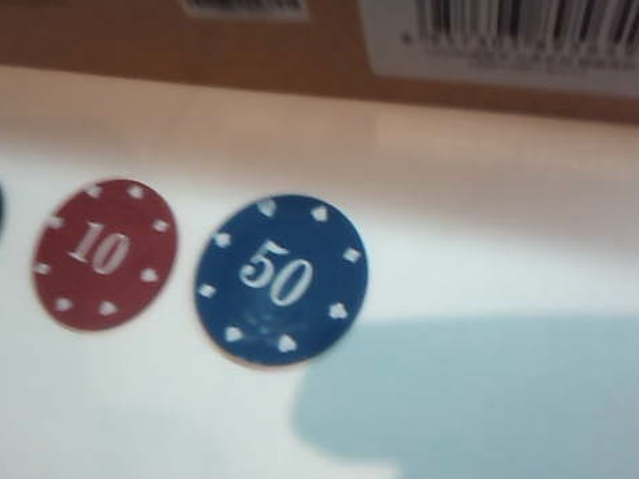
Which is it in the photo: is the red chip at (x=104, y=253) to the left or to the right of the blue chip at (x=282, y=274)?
Left

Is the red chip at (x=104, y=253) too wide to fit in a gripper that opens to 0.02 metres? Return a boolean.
True

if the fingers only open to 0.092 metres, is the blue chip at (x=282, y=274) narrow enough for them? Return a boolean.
True

